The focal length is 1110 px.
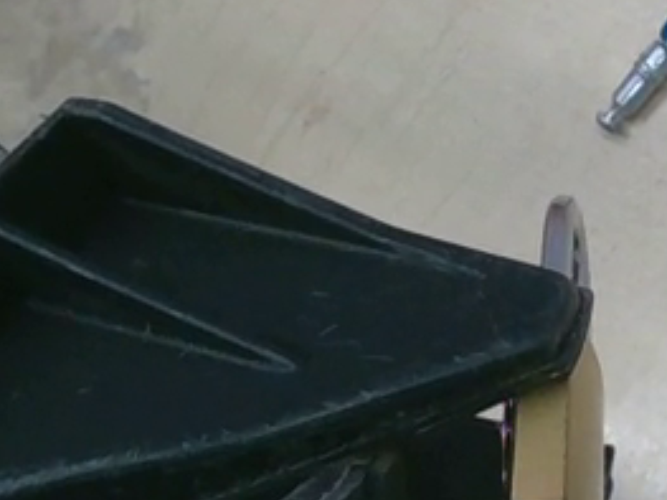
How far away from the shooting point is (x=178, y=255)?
16.4 centimetres

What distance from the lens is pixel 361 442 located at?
137 millimetres

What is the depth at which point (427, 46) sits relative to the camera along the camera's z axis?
1.322 ft

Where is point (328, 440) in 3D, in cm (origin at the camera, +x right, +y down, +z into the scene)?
(0.0, 2.3, 13.9)

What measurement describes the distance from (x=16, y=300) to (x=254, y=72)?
1.010 ft

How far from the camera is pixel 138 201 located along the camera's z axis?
17.2 cm

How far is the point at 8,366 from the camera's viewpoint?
0.158 m

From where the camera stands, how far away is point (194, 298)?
15.6 centimetres

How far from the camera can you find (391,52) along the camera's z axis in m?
0.414

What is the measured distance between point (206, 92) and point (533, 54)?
160 millimetres

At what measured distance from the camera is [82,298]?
15.9cm

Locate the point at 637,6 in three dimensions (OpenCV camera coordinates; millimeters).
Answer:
(98, -79, 346)

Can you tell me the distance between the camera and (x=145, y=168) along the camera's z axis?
6.64 inches

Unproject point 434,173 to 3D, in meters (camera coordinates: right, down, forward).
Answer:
(0.037, -0.027, 0.398)

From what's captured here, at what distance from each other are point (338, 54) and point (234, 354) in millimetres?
297

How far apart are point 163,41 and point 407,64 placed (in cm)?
13.5

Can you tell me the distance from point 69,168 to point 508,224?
22.7cm
